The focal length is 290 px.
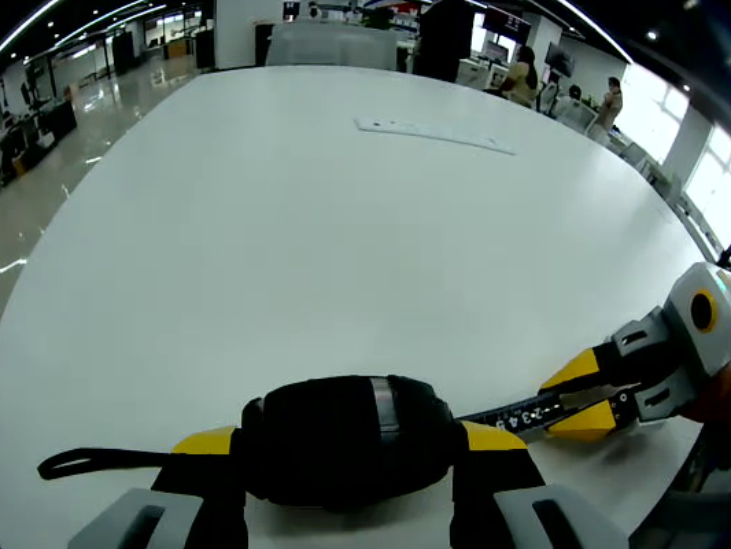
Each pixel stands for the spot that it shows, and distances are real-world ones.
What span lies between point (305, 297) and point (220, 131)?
1.096ft

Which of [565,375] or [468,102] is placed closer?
[565,375]

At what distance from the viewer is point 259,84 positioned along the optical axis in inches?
21.72

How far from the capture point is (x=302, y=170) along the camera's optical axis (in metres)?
0.305

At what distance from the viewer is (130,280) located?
184 mm

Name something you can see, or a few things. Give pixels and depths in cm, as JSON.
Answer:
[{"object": "white power strip", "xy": [432, 132], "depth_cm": 44.2}, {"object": "black tape measure case", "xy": [351, 439], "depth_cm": 7.2}]

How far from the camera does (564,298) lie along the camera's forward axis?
0.794ft

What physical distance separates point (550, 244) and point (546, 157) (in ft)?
1.203

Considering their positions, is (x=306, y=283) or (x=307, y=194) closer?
(x=306, y=283)

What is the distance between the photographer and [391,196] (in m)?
0.295

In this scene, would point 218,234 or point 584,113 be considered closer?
point 218,234

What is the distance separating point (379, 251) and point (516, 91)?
3.418 metres

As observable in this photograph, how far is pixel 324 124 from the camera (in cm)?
40.2

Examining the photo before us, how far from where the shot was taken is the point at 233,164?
0.990ft

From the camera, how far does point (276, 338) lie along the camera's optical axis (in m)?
0.178

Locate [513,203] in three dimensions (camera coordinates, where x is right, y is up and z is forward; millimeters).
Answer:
(192, 93, 336)

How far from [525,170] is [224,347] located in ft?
1.646

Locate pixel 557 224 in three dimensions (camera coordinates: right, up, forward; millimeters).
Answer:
(262, 71, 331)
